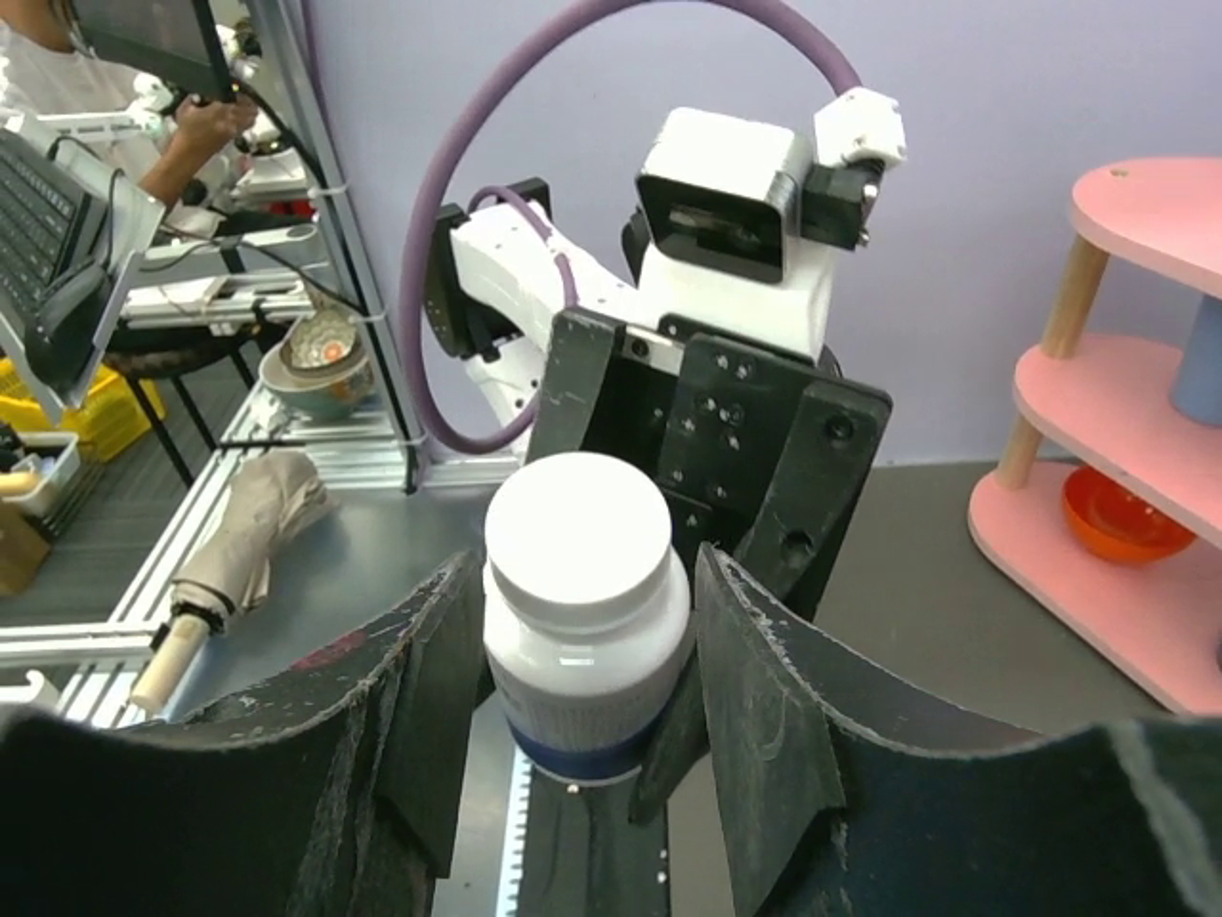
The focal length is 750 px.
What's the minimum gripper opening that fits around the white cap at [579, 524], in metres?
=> about 0.038 m
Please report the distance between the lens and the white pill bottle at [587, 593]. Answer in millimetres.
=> about 146 mm
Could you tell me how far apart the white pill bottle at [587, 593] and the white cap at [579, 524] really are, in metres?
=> about 0.016 m
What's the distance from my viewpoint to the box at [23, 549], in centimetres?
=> about 195.5 cm
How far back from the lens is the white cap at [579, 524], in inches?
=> about 6.2 in
